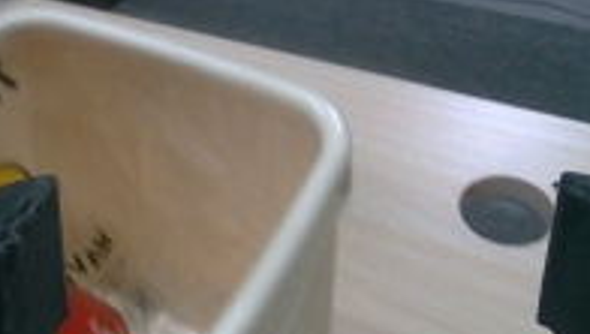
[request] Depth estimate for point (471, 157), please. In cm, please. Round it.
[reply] approx. 40cm
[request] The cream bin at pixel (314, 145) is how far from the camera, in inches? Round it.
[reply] approx. 8in
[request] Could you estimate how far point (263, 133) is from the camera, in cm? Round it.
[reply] approx. 23cm
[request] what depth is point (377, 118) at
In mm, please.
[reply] approx. 423mm
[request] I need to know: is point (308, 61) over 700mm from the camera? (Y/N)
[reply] N
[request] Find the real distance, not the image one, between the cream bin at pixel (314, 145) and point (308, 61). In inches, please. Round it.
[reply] approx. 10in
